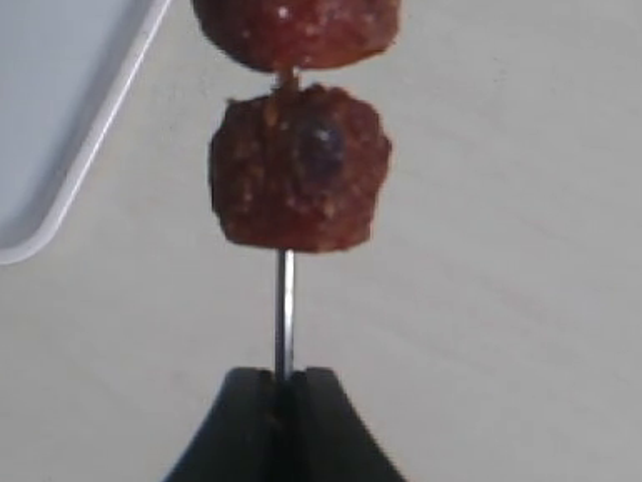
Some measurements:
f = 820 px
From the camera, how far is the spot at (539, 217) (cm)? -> ~31.3 centimetres.
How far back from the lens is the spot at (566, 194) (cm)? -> ~31.2 centimetres.
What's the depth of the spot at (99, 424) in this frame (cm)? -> ~33.8 centimetres.
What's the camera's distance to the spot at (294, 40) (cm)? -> ~9.7 centimetres.
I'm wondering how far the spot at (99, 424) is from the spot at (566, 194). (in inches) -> ~8.1 inches.
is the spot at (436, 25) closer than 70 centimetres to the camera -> Yes.
